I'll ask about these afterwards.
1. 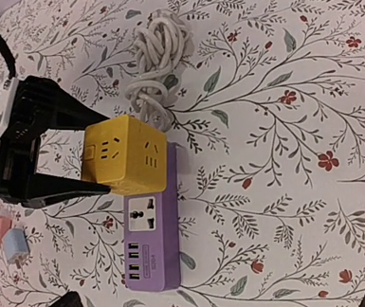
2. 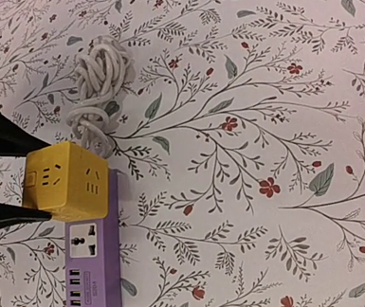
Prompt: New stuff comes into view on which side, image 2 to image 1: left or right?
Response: left

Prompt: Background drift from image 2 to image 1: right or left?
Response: right

